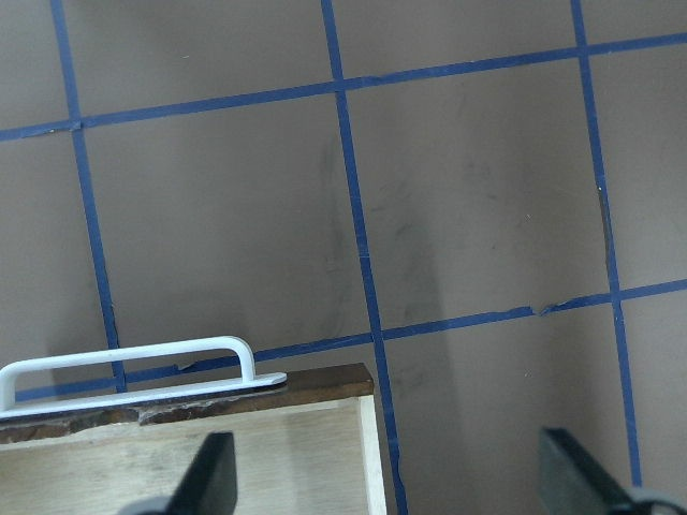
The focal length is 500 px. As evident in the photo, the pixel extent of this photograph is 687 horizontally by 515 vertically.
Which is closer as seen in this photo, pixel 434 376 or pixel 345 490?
pixel 345 490

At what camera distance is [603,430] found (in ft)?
1.617

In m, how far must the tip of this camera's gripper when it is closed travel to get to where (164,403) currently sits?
0.190

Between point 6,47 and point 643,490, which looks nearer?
point 6,47

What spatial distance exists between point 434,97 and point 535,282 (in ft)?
0.668

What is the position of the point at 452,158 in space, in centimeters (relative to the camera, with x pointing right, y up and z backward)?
(9.8, 9.2, -47.3)

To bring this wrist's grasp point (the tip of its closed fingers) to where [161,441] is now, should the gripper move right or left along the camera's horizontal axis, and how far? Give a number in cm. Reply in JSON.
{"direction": "left", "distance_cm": 14.6}

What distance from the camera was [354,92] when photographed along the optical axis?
0.465m

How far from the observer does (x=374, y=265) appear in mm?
473

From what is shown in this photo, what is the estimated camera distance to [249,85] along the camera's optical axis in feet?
1.506

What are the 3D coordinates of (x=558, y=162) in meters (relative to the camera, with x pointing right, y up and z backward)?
(0.202, 0.089, -0.479)

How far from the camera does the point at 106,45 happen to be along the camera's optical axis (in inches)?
17.72

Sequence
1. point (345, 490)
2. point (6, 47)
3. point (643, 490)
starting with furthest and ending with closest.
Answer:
point (643, 490)
point (6, 47)
point (345, 490)

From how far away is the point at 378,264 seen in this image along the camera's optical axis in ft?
1.552

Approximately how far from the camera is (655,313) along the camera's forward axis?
1.612 ft

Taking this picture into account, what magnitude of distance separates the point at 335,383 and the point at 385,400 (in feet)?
0.620

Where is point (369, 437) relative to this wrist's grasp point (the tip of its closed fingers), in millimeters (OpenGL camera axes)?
(2, -57, -157)

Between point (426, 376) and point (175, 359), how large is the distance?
23.9 centimetres

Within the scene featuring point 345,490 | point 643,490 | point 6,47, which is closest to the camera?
point 345,490

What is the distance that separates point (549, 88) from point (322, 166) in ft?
0.756

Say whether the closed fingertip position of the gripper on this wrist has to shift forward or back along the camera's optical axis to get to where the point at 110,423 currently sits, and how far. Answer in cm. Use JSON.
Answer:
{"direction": "forward", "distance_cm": 14.8}

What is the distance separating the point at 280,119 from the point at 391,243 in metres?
0.155

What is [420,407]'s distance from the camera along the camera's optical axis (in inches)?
18.93

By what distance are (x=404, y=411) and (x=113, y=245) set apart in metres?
0.316

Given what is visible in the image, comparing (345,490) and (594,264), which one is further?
(594,264)

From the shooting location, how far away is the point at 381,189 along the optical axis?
1.543ft

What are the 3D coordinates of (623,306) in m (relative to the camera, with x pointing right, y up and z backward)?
(0.270, -0.051, -0.489)
